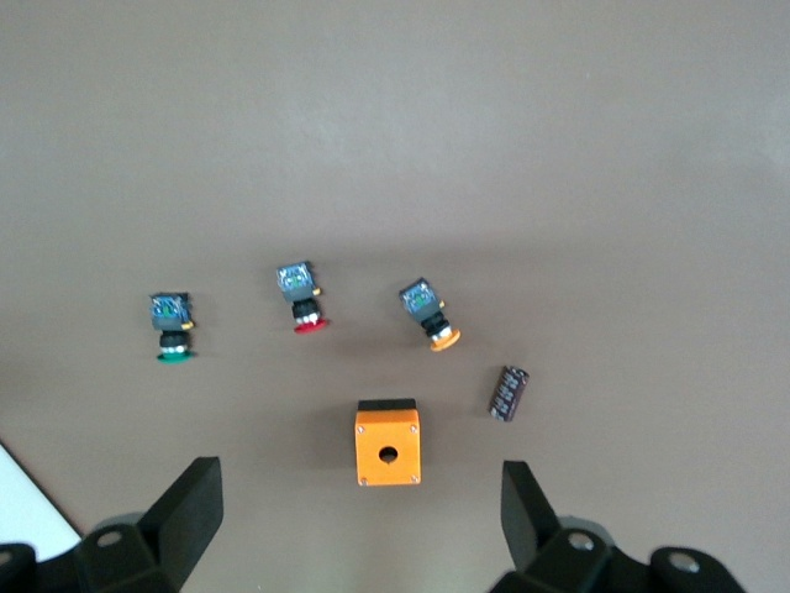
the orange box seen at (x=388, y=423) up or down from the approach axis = down
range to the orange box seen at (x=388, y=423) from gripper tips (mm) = 382
